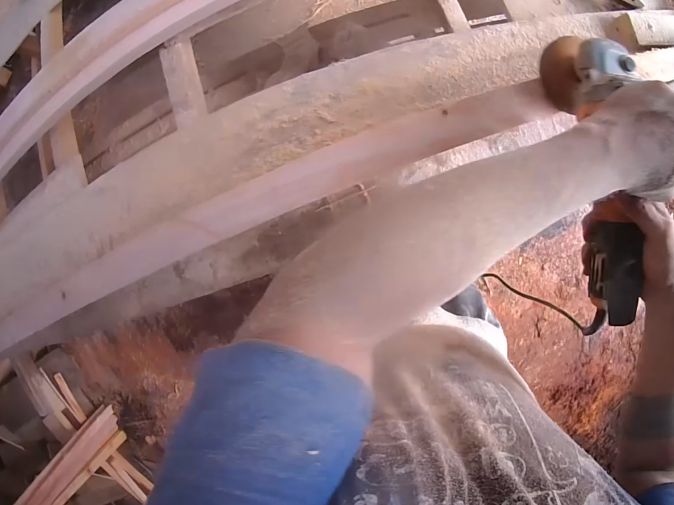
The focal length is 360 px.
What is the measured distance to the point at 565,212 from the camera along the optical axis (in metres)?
0.191

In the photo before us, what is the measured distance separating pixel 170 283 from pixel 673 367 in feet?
1.993

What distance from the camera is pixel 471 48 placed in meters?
0.384

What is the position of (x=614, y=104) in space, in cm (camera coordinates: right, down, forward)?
(19.8, -10.6, 18.9)

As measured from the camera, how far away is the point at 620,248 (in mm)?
247

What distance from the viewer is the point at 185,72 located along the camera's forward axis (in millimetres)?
468

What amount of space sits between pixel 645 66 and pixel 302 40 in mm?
706

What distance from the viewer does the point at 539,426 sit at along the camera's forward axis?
23.1 cm

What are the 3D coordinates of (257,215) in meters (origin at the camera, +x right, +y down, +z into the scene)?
(-0.074, -0.034, 0.332)

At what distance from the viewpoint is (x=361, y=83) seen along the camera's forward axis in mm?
404

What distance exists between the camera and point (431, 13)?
0.625m

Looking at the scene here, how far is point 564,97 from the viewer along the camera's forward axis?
297 mm

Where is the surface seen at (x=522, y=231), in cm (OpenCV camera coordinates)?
(10.8, -1.2, 19.3)

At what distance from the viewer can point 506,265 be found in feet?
4.237
